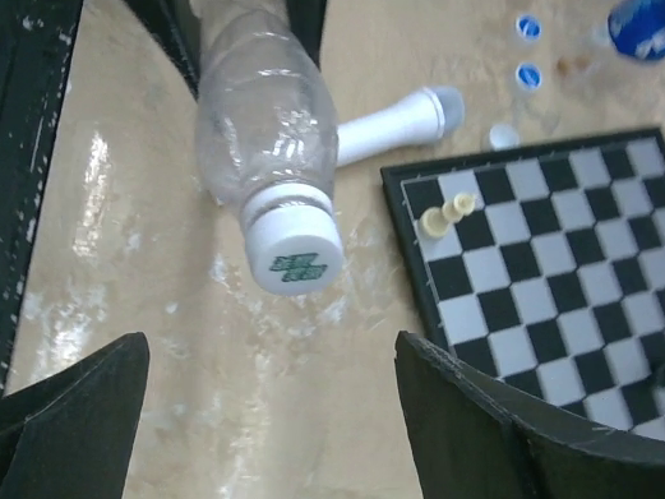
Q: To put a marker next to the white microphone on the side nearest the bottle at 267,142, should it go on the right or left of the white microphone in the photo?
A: left
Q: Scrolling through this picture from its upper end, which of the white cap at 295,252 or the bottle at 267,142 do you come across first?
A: the bottle
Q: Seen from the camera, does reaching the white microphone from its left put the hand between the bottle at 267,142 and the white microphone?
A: yes
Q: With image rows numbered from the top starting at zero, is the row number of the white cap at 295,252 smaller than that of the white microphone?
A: no
